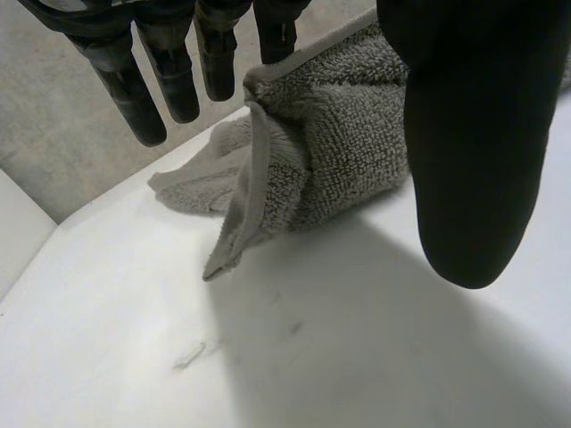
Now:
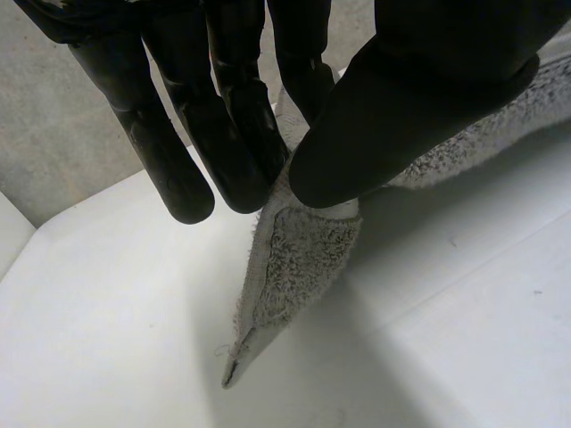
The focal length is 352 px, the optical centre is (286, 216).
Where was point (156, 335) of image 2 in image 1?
[110, 258]
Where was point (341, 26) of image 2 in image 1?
out of view
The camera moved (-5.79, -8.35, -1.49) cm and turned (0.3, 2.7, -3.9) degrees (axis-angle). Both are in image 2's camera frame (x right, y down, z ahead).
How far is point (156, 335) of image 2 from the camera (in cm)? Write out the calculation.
In image 1: (110, 258)
Lens distortion: small
With the camera's turn undone = (110, 258) rotated by (-0.3, -2.7, 3.9) degrees = (86, 248)
Disparity in y = 248 - 335 = -87 px
Pixels from centre = 248 - 216 = 32 px
Depth = (focal length × move down - pixels from centre × move ahead) / disparity = (352 × (-8.35) - 32 × (-1.49)) / (-87) = (-2939.2 - (-47.68)) / (-87) = -2891.52 / (-87) = 33.2 cm
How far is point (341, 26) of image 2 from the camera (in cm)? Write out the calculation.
In image 1: out of view, so can't triangulate
Depth ≈ 65.2 cm
